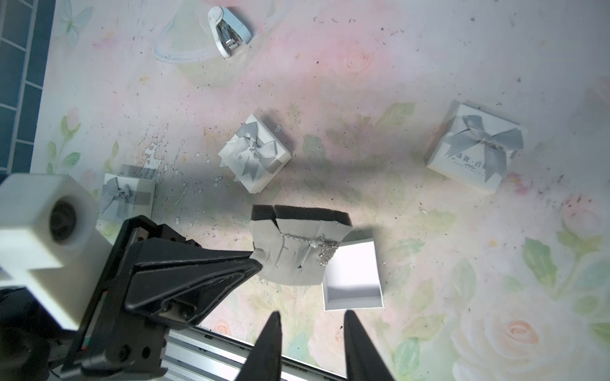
fingertips to the open box located at (x=353, y=284), forward component along the gripper's pointing direction only?
Looks like 145 mm.
need to line the fingers up with the open box located at (x=353, y=284), which way, left or right?
Hmm, right.
